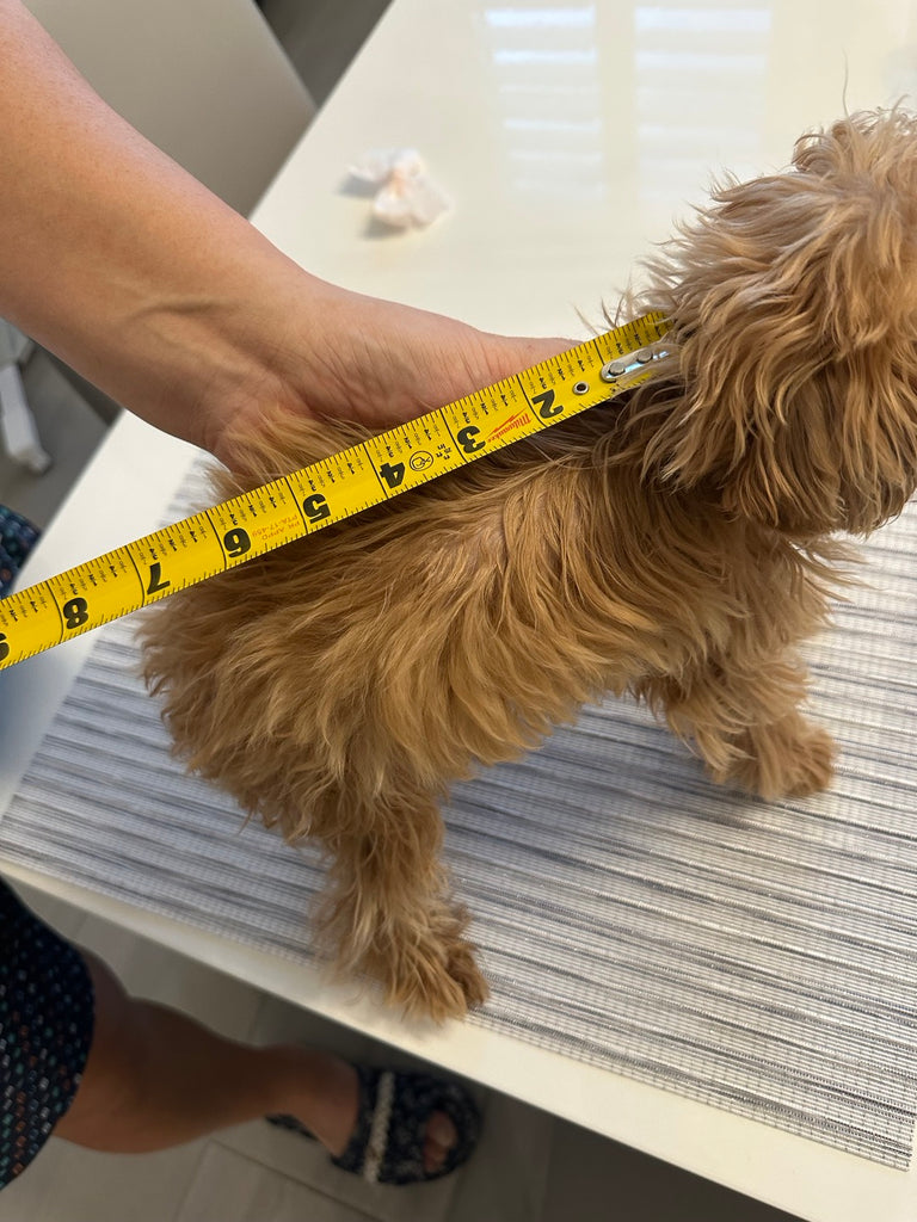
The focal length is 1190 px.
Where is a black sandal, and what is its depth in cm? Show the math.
Position in the image: (400, 1127)
Opposite edges: (270, 1122), (478, 1115)
Span in the image = sqrt((478 - 270)^2 + (1122 - 1115)^2) = 208 px
True span: about 17.0 cm
Depth = focal length * true span / span in the image = 1190 * 17.0 / 208 = 97.3 cm
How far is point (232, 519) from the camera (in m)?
0.55
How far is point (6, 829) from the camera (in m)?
0.76
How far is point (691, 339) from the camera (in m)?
0.50
